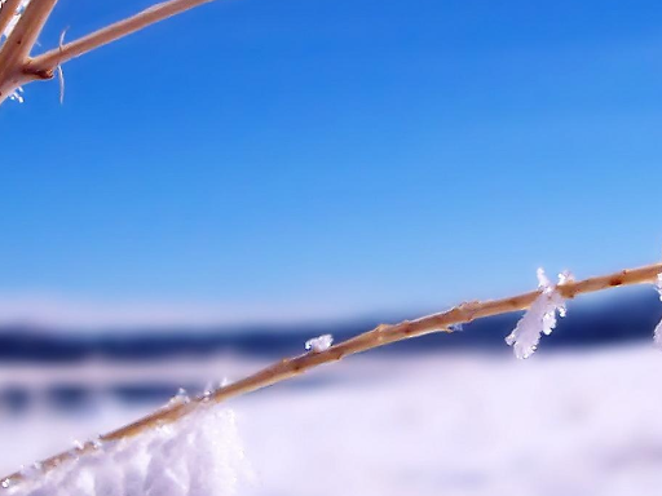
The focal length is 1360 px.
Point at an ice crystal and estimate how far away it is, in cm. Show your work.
Location: (538, 315)
Edges: (517, 357), (563, 273)
Span in pixels = sqrt((563 - 517)^2 + (357 - 273)^2) = 96 px
Actual span: about 1.1 cm
Distance = focal length * actual span / span in pixels = 1360 * 1.1 / 96 = 15.6 cm
